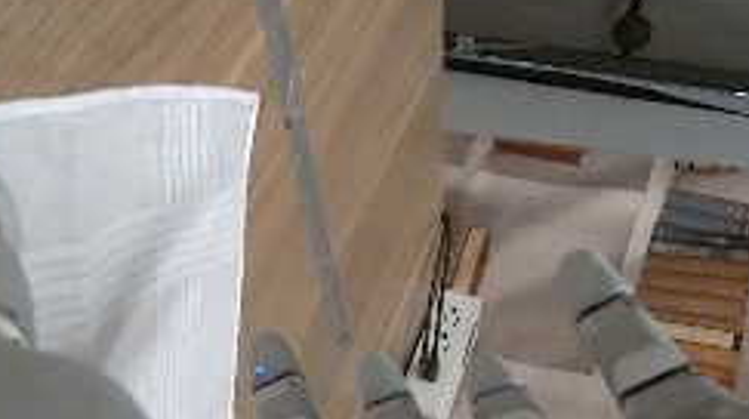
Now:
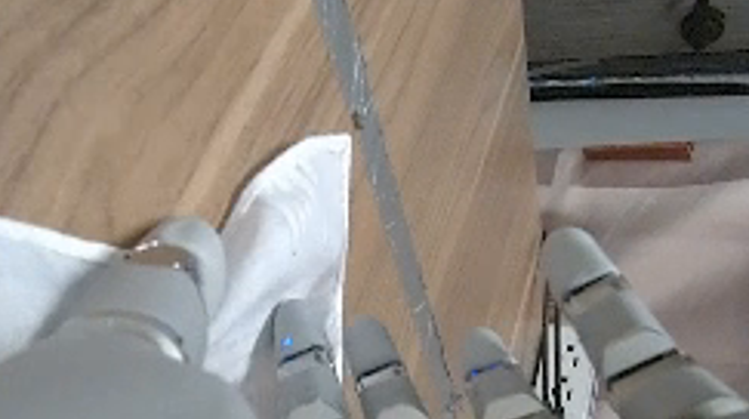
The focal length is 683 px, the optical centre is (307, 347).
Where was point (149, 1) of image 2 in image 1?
[157, 46]
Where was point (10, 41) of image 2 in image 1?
[78, 78]
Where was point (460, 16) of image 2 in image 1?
[383, 36]
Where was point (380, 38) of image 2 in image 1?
[314, 57]
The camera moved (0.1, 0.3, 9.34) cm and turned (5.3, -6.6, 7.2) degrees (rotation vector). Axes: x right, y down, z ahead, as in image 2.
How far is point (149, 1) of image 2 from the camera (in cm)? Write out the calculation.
In image 1: (157, 46)
Lens distortion: small, but non-square pixels can throw off triangulation
Depth ≈ 14.7 cm
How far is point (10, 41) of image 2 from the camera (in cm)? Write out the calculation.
In image 1: (78, 78)
Lens distortion: small, but non-square pixels can throw off triangulation
Depth ≈ 12.0 cm
